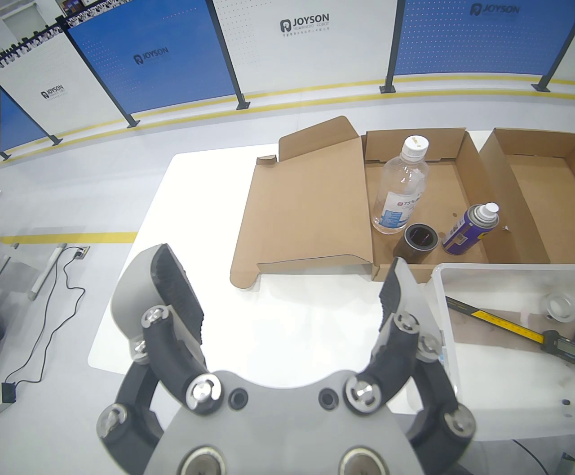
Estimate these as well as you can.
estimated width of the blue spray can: 4.3 cm
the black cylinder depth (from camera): 34.8 cm
